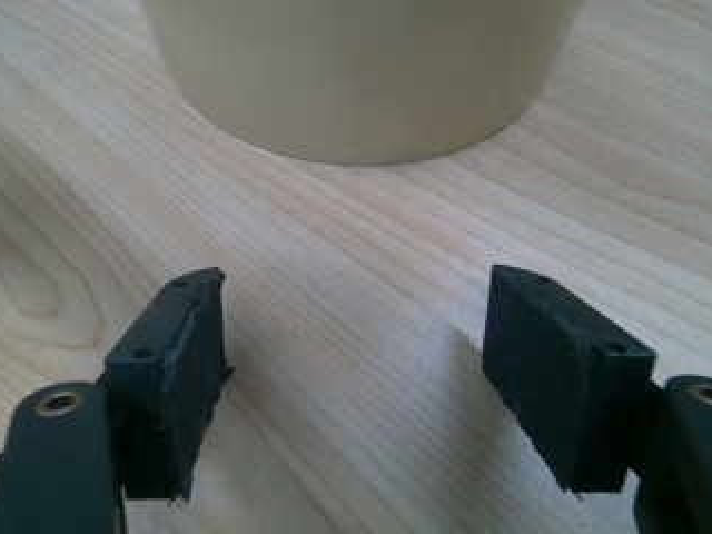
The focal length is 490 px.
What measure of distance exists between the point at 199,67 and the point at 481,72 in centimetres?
7.4

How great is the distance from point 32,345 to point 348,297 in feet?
0.24

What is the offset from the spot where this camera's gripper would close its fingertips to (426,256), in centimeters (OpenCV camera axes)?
(1.8, -0.9, 1.1)

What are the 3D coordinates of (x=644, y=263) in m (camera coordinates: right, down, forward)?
(0.072, -0.001, 0.127)

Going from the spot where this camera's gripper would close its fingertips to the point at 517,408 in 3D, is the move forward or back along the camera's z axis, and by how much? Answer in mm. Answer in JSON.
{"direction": "back", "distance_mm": 28}

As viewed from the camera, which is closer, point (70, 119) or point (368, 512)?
point (368, 512)

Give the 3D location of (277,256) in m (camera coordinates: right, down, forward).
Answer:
(-0.020, -0.003, 0.120)

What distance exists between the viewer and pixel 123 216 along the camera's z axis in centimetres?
12.3

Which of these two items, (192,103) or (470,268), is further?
(192,103)

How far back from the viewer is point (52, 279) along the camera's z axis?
0.367 ft

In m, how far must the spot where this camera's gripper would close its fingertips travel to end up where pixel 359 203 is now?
0.03

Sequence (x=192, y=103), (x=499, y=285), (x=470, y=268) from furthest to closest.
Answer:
(x=192, y=103)
(x=470, y=268)
(x=499, y=285)

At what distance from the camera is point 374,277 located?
0.12 m

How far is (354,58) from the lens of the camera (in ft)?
0.36

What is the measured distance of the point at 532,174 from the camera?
140 mm

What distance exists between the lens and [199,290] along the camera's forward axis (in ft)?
0.24

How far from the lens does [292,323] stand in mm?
111

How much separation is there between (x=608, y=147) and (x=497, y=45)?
53 millimetres

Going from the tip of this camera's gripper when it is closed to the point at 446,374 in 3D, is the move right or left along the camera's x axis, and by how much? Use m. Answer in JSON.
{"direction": "right", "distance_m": 0.020}

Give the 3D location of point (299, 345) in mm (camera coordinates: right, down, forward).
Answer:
(-13, 18, 109)

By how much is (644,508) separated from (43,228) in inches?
5.38

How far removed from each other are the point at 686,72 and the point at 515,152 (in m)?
0.07

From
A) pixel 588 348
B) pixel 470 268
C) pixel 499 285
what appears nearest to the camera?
pixel 588 348

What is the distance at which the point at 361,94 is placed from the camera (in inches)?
4.65

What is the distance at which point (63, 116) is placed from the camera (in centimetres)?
14.0

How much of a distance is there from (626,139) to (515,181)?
40 millimetres

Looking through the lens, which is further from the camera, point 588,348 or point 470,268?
point 470,268
